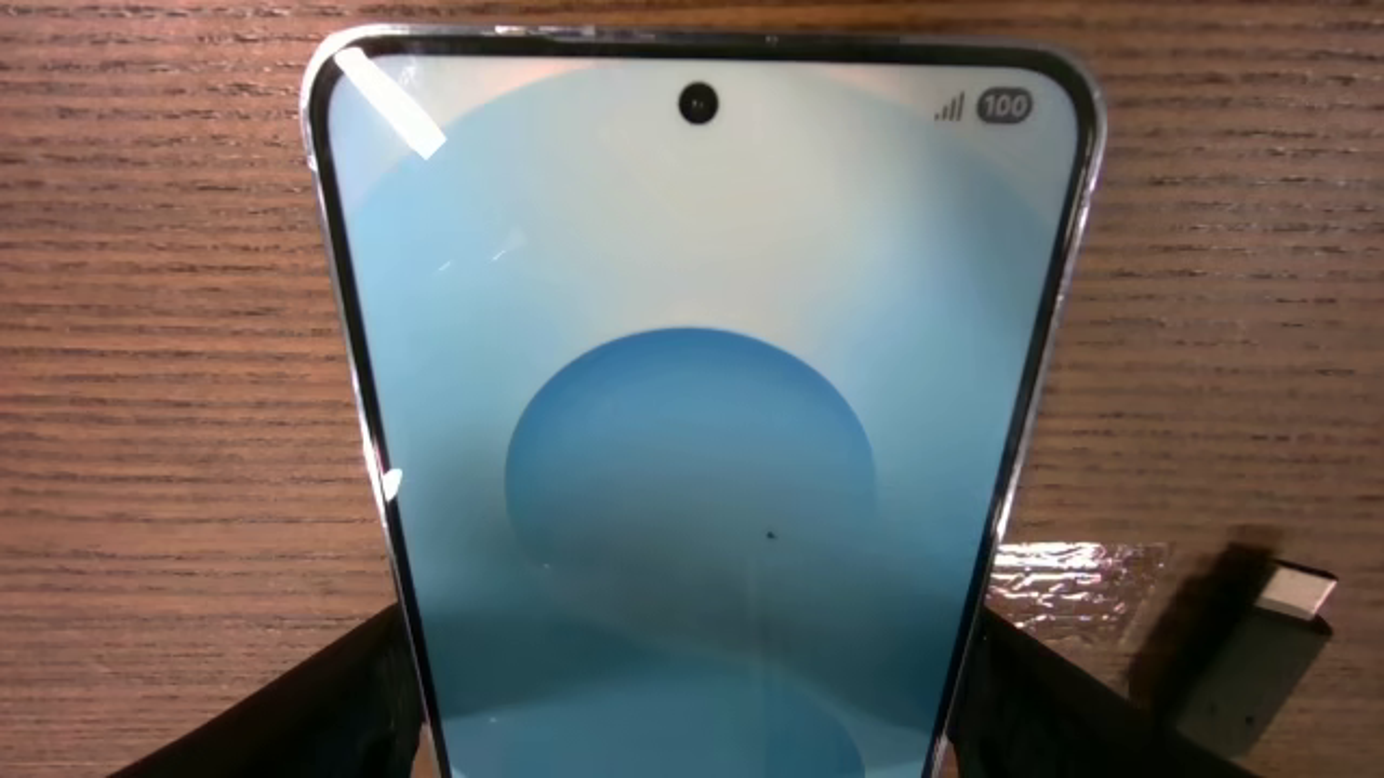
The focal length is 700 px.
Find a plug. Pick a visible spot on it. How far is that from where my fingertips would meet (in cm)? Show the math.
Where the fingertips would meet: at (686, 639), depth ≈ 9.5 cm
Plug: at (1266, 629), depth ≈ 8.8 cm
Forward = object depth - fingertip depth = 8.8 - 9.5 = -0.7 cm
Right of the fingertips ≈ 7.4 cm
Down from the fingertips ≈ -0.3 cm
Straight-line distance = √(forward² + right² + down²) = √((-0.7)² + 7.4² + (-0.3)²) = 7.4 cm
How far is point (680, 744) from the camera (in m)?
0.092
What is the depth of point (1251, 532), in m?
0.090
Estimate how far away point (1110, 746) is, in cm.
6.0
